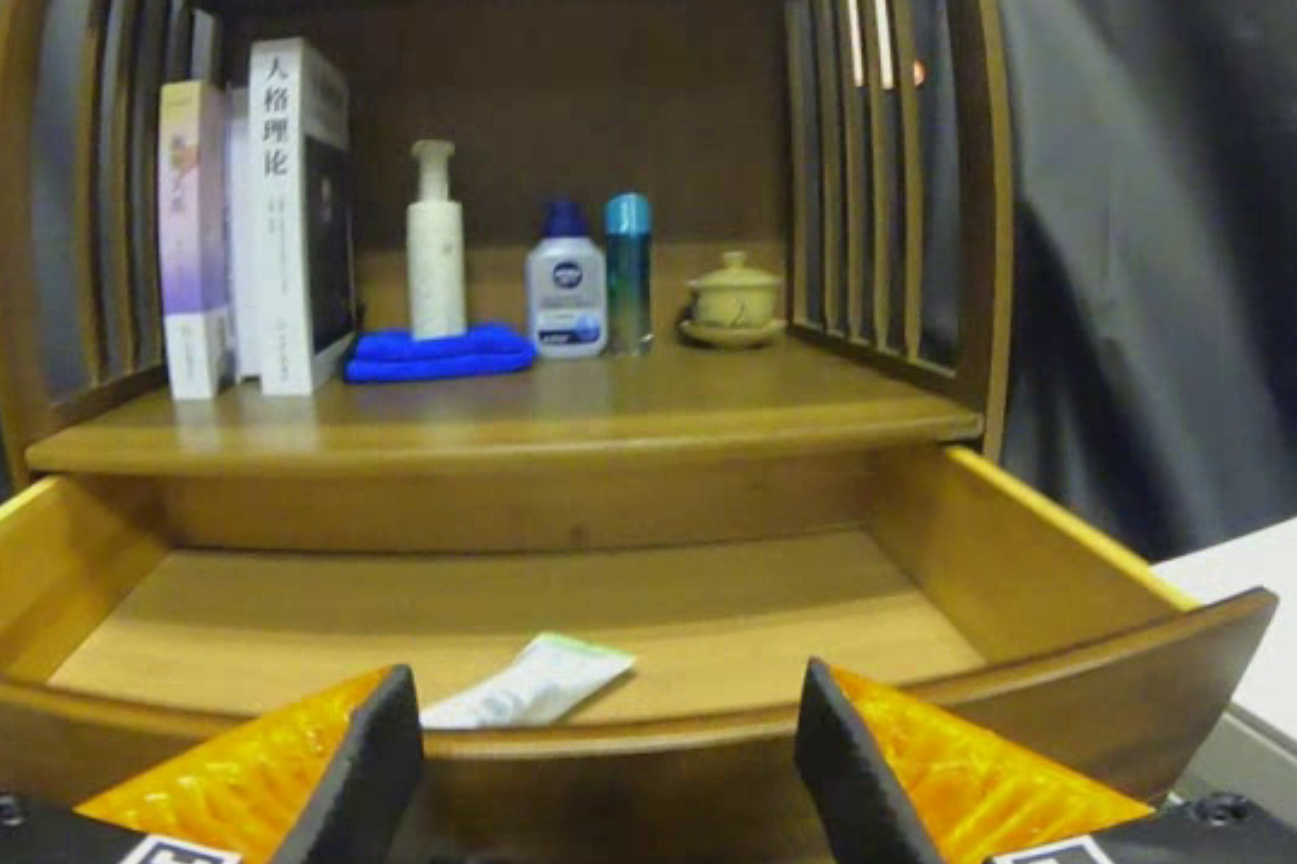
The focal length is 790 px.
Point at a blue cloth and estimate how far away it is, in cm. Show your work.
Position in the image: (484, 352)
Endpoints: (346, 358), (531, 348)
Apparent size = √((531 − 346)² + (358 − 348)²) = 185 px
Actual size ≈ 12.9 cm
Distance from the camera = focal length × actual size ÷ apparent size = 790 × 12.9 ÷ 185 = 55.1 cm
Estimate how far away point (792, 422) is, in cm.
40.1
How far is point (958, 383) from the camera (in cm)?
42.3
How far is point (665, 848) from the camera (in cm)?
16.5
